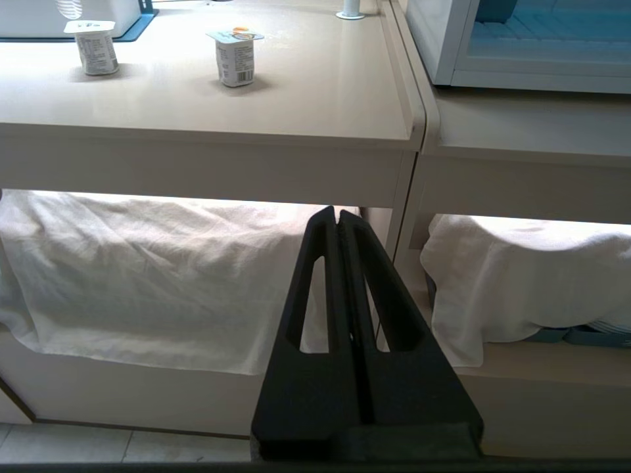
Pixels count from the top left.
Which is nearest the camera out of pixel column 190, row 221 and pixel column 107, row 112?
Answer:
pixel column 107, row 112
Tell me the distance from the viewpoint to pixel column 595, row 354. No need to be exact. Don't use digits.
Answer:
thirty-four inches
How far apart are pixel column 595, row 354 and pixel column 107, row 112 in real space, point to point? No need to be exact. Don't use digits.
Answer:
thirty-eight inches
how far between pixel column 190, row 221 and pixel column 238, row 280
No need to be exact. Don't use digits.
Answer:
six inches
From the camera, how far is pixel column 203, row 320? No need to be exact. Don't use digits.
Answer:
thirty-three inches
